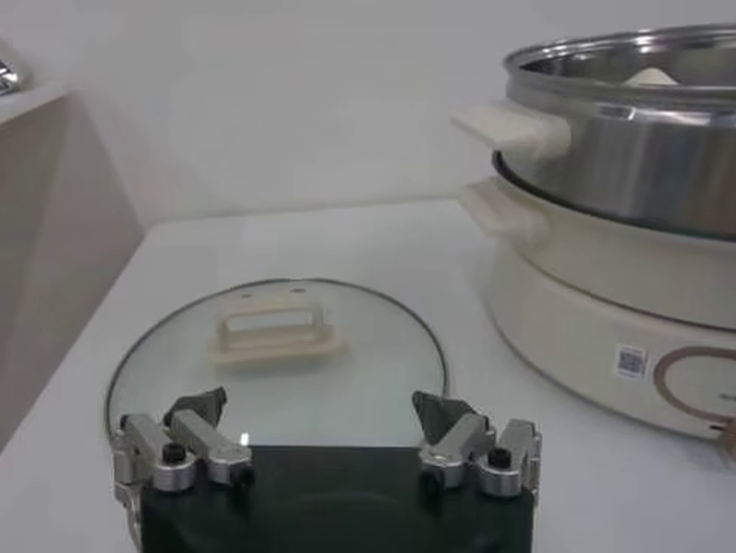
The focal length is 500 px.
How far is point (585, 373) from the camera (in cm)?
34.1
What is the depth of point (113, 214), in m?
0.736
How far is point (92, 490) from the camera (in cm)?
33.4
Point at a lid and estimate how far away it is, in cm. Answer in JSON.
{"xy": [320, 353], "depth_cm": 43.2}
